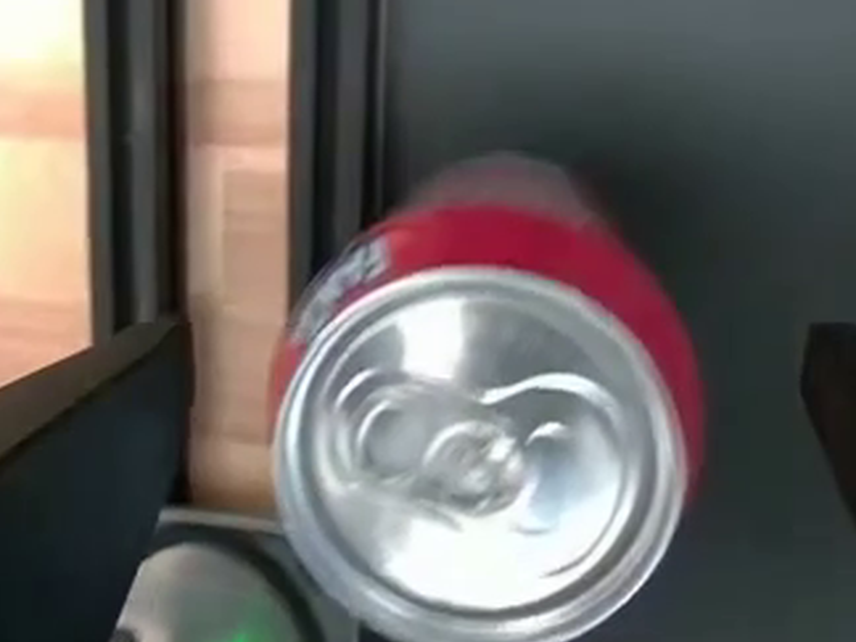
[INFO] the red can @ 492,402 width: 6.2 centimetres
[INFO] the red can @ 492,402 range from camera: 11.3 centimetres
